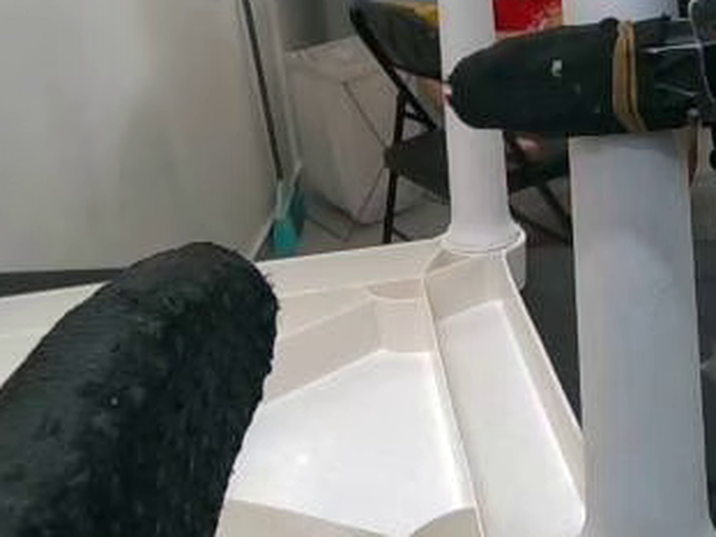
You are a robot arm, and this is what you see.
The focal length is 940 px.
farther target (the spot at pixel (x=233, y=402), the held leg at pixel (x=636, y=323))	the held leg at pixel (x=636, y=323)
